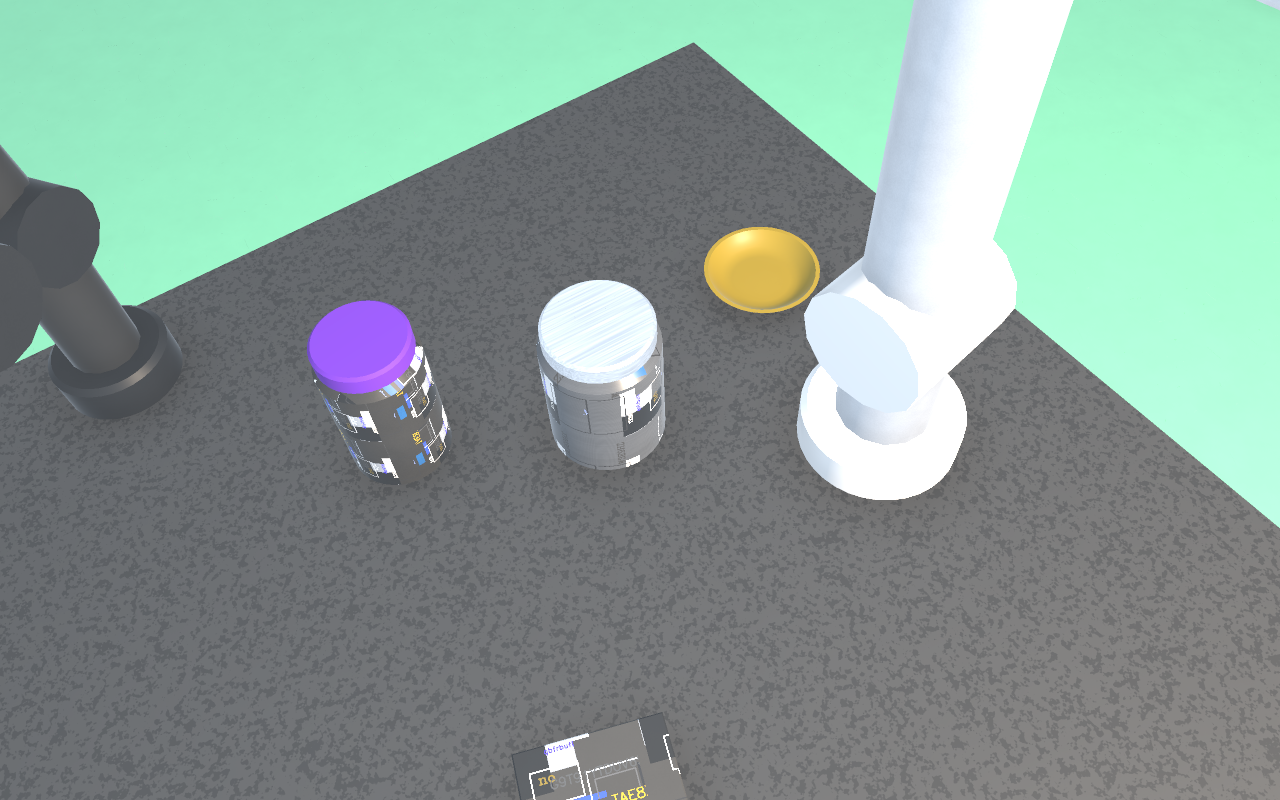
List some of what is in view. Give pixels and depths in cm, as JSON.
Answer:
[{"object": "bowl", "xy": [761, 269], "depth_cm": 77.6}]

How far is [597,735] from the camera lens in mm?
559

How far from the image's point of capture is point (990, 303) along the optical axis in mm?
565

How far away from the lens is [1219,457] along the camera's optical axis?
1420mm

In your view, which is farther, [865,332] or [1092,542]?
[1092,542]

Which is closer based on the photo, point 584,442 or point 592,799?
point 592,799

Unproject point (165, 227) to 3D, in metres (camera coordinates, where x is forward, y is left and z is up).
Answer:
(1.757, 0.807, 0.293)

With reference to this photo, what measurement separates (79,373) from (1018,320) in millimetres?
658

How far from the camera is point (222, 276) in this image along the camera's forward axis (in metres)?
0.799

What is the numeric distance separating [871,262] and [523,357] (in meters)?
0.290

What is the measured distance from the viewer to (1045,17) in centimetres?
40.1

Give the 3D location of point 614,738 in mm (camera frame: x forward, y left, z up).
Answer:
(557, 14, -183)

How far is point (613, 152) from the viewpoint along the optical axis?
33.96 inches

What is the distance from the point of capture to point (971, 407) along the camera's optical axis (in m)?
0.703

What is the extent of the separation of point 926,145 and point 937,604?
11.51 inches

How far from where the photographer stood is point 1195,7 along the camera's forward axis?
1990 mm

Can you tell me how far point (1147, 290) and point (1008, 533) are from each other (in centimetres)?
112.4

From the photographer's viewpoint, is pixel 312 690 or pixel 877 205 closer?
pixel 877 205
